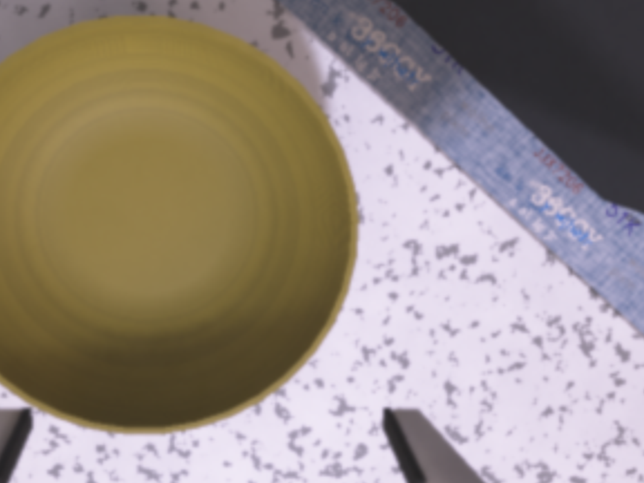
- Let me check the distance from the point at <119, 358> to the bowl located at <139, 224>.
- 59 millimeters.
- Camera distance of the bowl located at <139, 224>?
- 269 millimeters.
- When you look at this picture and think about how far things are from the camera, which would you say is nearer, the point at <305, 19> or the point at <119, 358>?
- The point at <119, 358>.
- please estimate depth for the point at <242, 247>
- 281 millimeters.
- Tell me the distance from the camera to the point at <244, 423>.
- 310 millimeters.
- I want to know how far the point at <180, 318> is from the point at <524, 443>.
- 179 millimeters.
